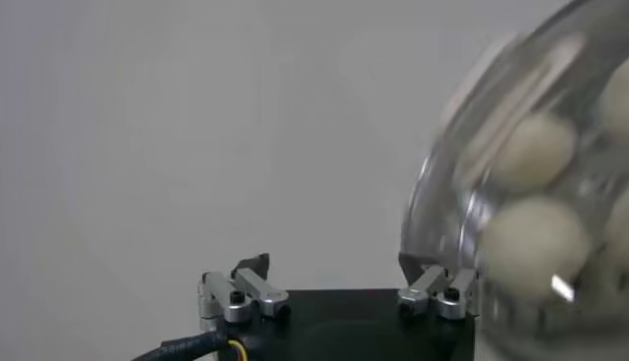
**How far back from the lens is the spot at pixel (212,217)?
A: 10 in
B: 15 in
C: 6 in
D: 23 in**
D

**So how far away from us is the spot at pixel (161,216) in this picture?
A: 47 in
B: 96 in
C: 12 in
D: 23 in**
D

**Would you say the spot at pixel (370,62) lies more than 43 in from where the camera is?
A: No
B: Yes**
A

